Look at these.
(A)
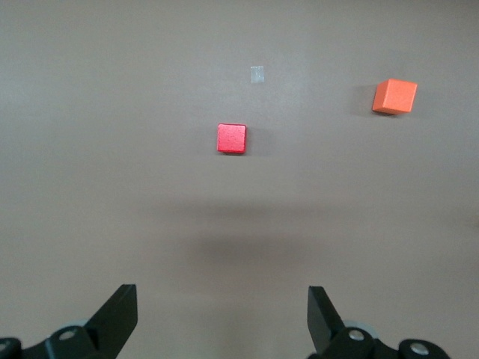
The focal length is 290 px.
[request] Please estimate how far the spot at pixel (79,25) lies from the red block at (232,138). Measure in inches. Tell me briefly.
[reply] About 14.1 inches, straight-line.
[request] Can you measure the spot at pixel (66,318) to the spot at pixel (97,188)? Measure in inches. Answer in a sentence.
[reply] The distance is about 12.1 inches.
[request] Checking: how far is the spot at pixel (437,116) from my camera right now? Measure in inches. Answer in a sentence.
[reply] It's roughly 21.0 inches from the lens.
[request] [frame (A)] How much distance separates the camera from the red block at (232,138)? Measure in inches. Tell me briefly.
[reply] Roughly 20.0 inches.
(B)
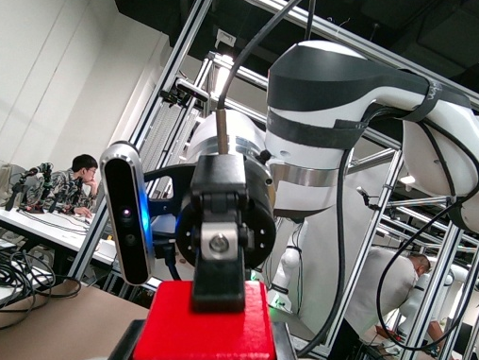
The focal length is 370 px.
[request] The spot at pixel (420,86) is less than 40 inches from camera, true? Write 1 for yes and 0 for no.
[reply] 1
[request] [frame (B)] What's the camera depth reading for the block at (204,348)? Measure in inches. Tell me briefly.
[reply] 4.7 inches or so.
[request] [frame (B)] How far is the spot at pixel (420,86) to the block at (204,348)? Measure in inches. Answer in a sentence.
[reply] I get 14.7 inches.
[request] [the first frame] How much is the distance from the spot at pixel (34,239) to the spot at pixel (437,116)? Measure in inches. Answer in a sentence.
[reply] They're about 33.1 inches apart.
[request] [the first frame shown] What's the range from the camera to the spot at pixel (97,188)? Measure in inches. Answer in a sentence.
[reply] It's roughly 23.0 inches from the lens.
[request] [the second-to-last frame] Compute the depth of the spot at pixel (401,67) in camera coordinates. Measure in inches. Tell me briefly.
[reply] Somewhere near 20.6 inches.
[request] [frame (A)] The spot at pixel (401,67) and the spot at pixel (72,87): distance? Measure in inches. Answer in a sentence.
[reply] It comes to 24.3 inches.
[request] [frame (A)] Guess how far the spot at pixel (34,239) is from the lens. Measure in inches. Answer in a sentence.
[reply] The depth is 23.9 inches.
